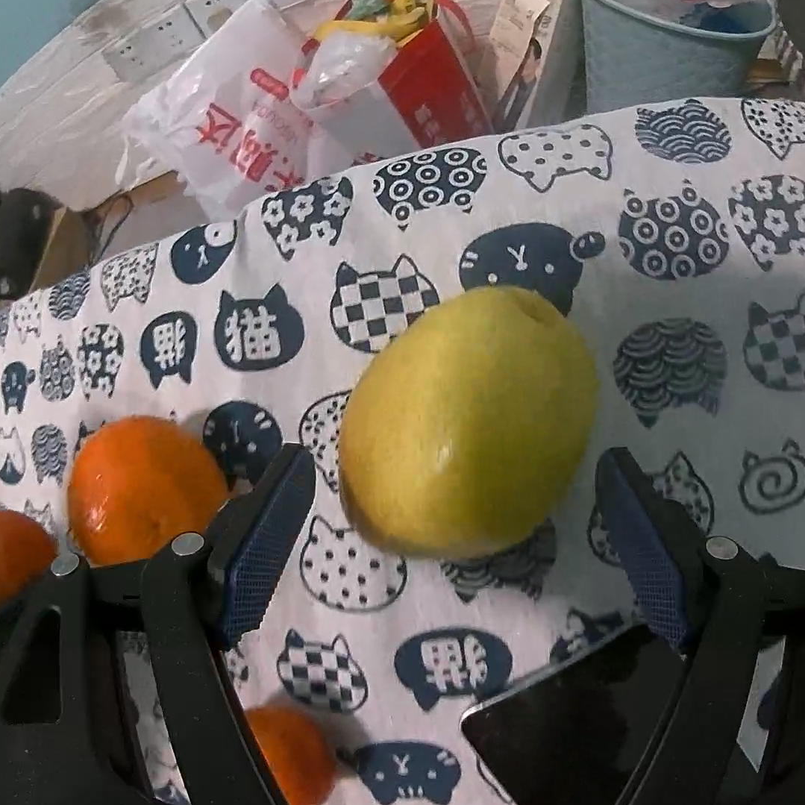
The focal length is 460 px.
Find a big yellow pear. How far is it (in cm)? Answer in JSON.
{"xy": [465, 427], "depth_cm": 8.9}
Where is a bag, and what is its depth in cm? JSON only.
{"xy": [225, 124], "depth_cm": 49.3}
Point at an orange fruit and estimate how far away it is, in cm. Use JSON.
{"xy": [146, 481], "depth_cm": 11.5}
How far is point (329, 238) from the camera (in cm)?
16.5
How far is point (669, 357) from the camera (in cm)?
14.2
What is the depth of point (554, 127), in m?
0.169
